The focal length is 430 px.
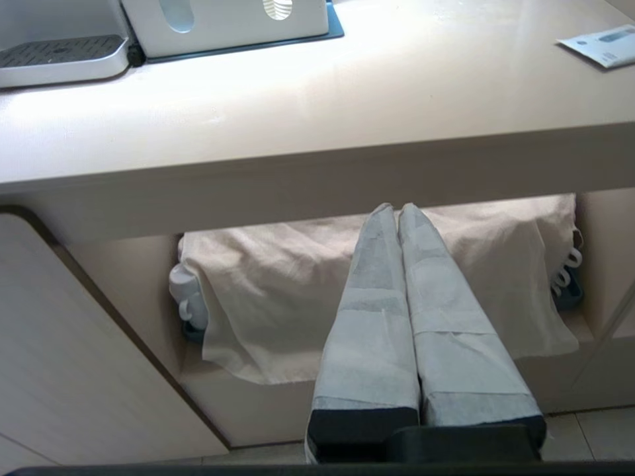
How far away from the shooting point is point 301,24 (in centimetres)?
63.9

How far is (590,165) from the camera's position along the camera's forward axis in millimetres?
460

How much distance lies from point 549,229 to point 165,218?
0.61m

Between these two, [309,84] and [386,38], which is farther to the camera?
[386,38]

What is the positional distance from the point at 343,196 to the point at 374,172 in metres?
0.05

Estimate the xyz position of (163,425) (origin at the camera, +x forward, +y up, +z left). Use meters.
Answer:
(0.936, -0.397, 0.321)

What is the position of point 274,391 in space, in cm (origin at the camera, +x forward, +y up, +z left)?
(86.7, -30.8, 8.3)

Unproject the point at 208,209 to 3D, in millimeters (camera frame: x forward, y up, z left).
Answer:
(510, 32, 123)

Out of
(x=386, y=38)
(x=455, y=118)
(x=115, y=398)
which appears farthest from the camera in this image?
(x=115, y=398)

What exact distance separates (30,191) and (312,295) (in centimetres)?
45.2

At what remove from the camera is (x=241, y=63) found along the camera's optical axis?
0.62 metres

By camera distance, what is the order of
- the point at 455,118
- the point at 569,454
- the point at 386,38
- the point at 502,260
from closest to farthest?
the point at 455,118 → the point at 386,38 → the point at 502,260 → the point at 569,454

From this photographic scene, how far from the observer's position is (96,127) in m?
0.54

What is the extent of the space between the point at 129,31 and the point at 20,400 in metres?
0.68

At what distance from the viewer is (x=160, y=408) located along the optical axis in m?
0.87

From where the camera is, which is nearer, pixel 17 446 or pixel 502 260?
pixel 502 260

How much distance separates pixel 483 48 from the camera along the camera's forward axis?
0.57 meters

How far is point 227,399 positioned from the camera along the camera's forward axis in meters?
0.89

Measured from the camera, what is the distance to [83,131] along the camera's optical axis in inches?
21.15

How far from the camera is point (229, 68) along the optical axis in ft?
2.02

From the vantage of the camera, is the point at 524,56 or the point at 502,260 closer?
the point at 524,56

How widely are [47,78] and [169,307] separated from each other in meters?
0.41

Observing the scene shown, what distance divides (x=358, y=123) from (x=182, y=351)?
1.958 ft
